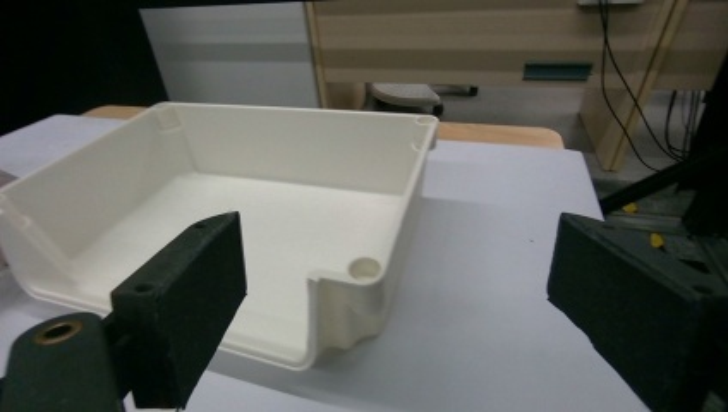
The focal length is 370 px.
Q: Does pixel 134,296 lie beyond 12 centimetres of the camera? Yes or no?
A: no
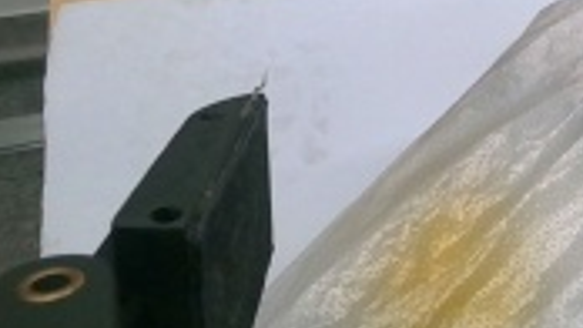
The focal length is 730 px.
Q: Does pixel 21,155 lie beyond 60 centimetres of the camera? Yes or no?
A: yes
